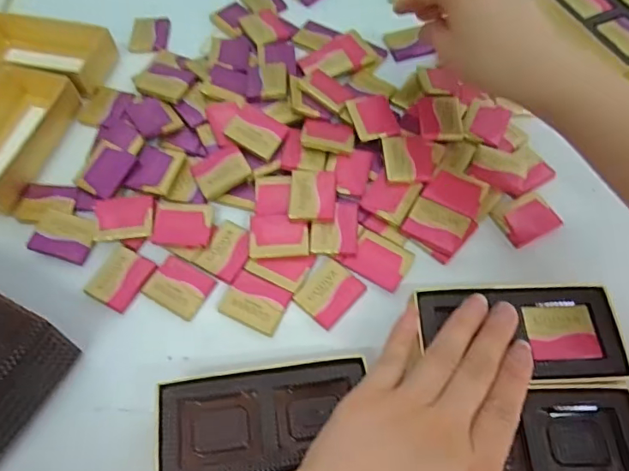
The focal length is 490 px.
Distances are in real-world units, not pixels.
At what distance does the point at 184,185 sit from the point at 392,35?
231 millimetres

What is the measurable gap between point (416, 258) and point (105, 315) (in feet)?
0.681

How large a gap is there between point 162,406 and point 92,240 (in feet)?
0.459

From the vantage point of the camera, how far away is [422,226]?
0.336 meters

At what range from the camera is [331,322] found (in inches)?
12.34

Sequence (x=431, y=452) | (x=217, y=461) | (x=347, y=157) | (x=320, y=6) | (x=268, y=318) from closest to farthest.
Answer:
(x=431, y=452)
(x=217, y=461)
(x=268, y=318)
(x=347, y=157)
(x=320, y=6)

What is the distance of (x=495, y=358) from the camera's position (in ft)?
0.858

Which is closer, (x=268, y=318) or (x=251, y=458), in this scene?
(x=251, y=458)

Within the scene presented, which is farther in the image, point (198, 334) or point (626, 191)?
point (198, 334)

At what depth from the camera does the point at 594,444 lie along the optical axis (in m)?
0.258

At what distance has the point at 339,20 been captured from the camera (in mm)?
449

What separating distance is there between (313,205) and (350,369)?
0.118m

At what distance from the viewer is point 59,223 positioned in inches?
13.25

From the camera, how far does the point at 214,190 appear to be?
0.351 m

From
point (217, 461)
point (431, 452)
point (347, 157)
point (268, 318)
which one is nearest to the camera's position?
point (431, 452)

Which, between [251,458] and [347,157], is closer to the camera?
[251,458]

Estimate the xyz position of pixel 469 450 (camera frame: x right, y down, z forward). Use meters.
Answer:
(0.072, 0.099, 0.227)

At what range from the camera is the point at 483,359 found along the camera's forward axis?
10.18 inches

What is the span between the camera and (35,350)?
0.867 feet

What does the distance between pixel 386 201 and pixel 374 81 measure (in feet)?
0.398

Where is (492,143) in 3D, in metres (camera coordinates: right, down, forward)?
(0.136, -0.070, 0.375)

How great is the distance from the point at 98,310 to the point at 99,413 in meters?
0.064

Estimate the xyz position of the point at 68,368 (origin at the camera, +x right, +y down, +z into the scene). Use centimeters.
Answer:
(-14.8, 8.0, 29.5)
